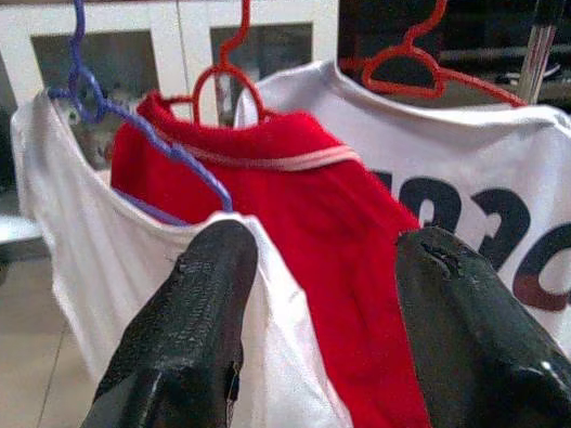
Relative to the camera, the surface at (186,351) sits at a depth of 6 centimeters.
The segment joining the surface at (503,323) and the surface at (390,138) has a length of 37 centimeters.
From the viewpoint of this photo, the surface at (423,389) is 8 centimeters away.
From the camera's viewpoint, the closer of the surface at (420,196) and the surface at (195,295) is the surface at (195,295).
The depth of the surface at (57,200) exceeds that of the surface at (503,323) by 34 centimeters.
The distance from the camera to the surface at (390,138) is 41 centimeters.
